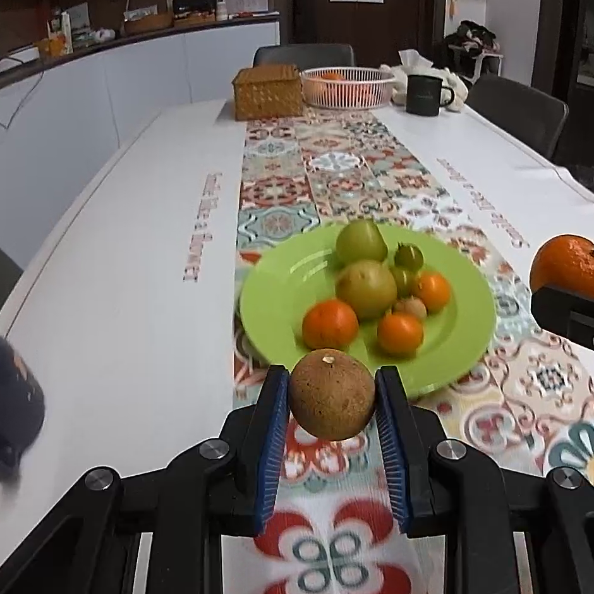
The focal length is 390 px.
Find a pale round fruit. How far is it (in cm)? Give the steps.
Position in the image: (366, 284)
Edge pixels: (347, 267), (388, 308)
Apparent span = √((388 - 347)² + (308 - 267)²) = 58 px
Physical span ≈ 4.6 cm
Depth = focal length × physical span / apparent span = 390 × 4.6 / 58 = 30.9 cm
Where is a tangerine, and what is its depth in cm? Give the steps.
Position in the image: (330, 321)
Edge pixels: (302, 325), (358, 322)
Apparent span = √((358 - 302)² + (325 - 322)²) = 56 px
Physical span ≈ 4.1 cm
Depth = focal length × physical span / apparent span = 390 × 4.1 / 56 = 28.6 cm
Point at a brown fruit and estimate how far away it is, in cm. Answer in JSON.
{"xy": [330, 395], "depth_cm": 10.7}
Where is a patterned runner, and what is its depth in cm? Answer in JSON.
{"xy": [341, 591], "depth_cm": 16.4}
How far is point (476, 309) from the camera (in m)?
0.318
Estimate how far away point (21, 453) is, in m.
0.209
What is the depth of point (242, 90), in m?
0.780
